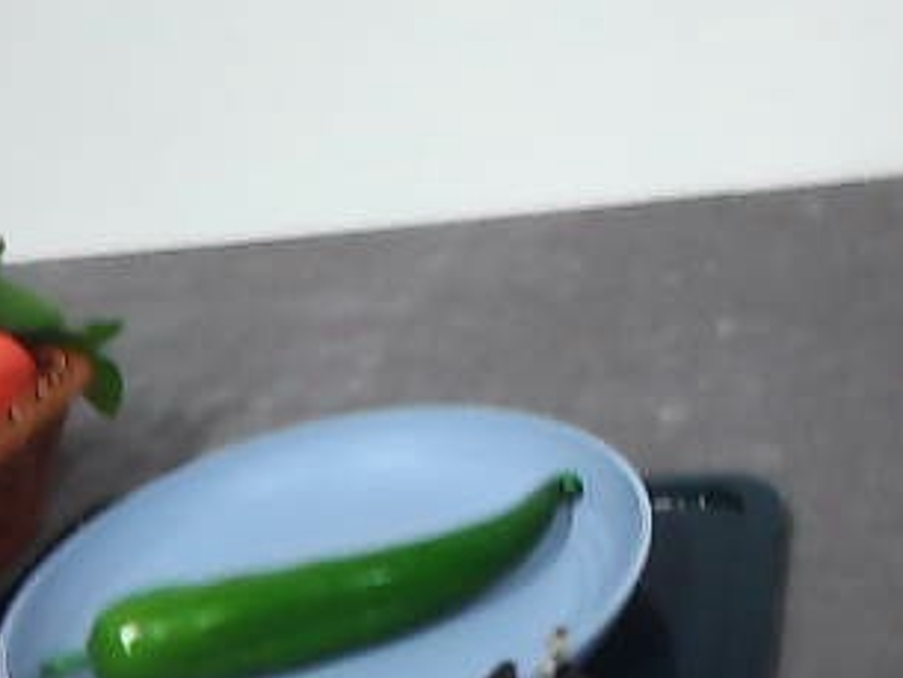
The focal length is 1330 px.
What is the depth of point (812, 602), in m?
0.399
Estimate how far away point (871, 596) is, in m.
0.397
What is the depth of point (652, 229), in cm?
72.1
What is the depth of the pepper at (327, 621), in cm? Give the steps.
Physical size ≈ 2.9 cm
Edge pixels: (310, 561), (337, 655)
Size in pixels = √((337 − 310)² + (655 − 561)²) = 98 px
Depth = focal length × physical size ÷ size in pixels = 1330 × 2.9 ÷ 98 = 39.4 cm
